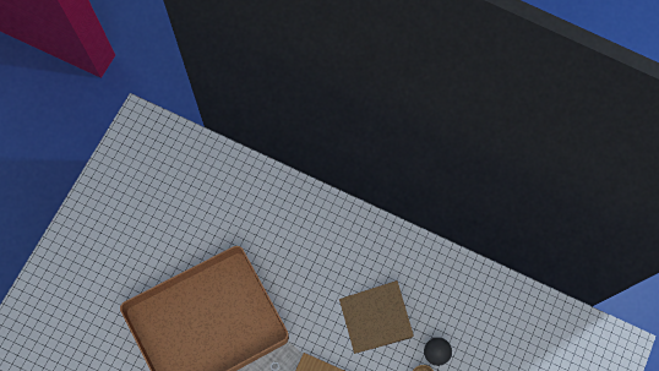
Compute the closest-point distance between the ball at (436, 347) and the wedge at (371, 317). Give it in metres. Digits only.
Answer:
0.022
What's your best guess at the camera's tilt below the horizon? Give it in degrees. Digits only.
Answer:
70
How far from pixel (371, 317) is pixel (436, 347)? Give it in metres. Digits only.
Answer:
0.109
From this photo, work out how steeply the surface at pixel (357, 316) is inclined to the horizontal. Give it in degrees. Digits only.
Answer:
16
